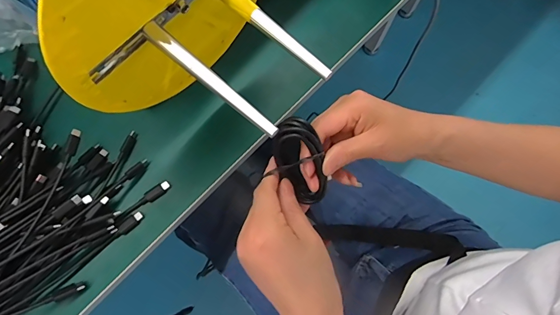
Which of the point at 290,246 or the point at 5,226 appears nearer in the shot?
the point at 290,246

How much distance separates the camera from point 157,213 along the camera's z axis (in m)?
0.394

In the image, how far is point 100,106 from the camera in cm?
27.8

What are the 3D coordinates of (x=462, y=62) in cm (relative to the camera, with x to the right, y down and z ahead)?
(63.7, -33.0, 128.2)

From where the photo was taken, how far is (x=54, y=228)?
354 mm

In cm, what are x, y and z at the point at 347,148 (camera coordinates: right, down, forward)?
(5.4, -0.7, 29.7)

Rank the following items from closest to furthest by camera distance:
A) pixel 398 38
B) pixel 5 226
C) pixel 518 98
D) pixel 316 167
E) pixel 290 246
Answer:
pixel 290 246 < pixel 316 167 < pixel 5 226 < pixel 398 38 < pixel 518 98

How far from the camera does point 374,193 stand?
0.571 metres

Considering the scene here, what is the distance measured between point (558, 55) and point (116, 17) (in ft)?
5.191

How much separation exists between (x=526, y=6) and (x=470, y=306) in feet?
4.390

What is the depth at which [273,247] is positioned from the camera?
0.841 ft

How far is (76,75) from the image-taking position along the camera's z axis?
239mm

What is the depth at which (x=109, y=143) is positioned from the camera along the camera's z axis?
410 mm

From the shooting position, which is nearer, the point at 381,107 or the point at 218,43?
the point at 381,107

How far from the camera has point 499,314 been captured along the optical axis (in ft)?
0.911

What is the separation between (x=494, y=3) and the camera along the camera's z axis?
1.273 m

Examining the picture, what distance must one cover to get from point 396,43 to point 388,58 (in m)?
0.064

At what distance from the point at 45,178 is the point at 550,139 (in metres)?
0.503

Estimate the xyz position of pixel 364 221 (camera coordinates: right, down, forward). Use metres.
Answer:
(0.128, 0.096, 0.554)

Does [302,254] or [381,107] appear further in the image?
[381,107]

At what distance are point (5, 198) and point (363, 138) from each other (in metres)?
0.352

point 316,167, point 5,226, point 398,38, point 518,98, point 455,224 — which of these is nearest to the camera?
point 316,167
